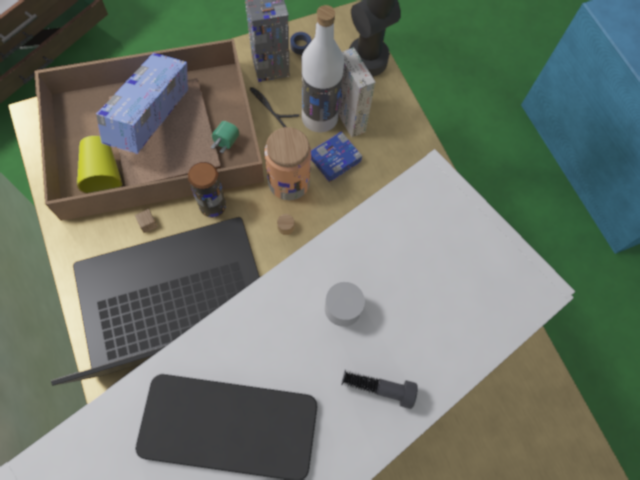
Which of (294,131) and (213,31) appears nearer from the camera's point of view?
(294,131)

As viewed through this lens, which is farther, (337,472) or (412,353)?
(412,353)

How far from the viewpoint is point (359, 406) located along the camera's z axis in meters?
0.544

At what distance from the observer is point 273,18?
1094 millimetres

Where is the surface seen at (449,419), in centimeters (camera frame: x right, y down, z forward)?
(22.5, 31.2, 101.2)

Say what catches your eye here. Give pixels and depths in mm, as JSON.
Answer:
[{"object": "cylinder", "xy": [285, 224], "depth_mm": 1107}, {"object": "box", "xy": [143, 103], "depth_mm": 1064}]

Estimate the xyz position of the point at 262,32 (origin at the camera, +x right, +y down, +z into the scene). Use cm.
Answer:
(-11.1, -39.9, 112.1)

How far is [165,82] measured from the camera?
111.3cm

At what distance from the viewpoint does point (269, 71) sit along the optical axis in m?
1.233

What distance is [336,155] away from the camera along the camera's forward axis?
1.169 meters

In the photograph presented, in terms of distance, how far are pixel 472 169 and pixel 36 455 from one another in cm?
167.0

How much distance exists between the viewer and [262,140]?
1.205m

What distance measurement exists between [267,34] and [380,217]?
0.657 m

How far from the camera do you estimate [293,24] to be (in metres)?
1.320

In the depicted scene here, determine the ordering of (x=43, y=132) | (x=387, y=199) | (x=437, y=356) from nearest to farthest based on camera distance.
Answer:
(x=437, y=356) → (x=387, y=199) → (x=43, y=132)

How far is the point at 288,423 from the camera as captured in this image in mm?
528

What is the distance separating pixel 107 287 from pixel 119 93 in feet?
1.173

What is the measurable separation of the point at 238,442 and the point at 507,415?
651 millimetres
